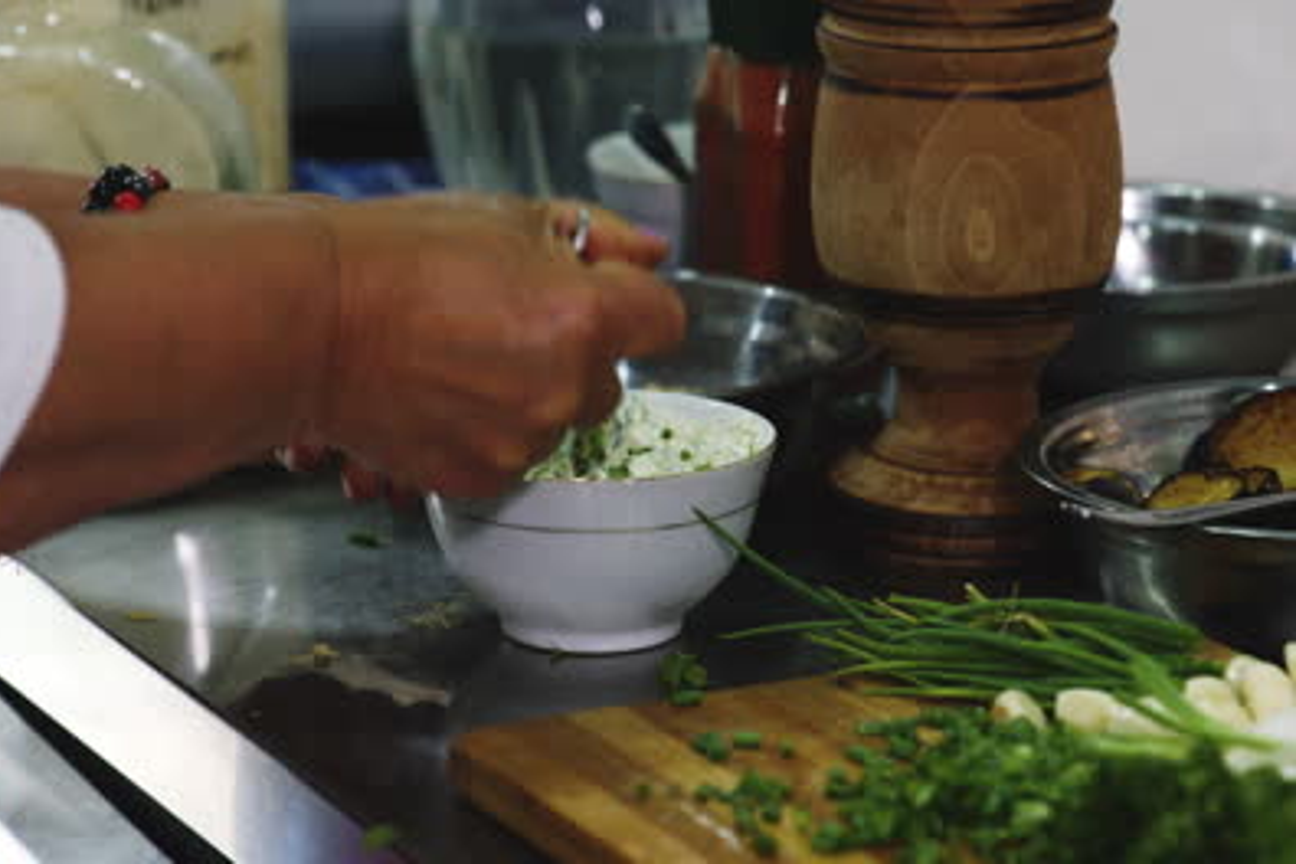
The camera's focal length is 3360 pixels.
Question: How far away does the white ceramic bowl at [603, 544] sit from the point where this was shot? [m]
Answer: 1.25 m

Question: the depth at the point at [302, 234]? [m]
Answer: 1.06 m

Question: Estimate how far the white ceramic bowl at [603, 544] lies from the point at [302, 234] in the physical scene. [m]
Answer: 0.24 m

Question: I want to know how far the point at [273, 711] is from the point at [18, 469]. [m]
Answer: 0.26 m

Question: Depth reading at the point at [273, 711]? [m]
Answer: 1.26 m

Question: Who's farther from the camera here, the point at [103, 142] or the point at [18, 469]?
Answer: the point at [103, 142]

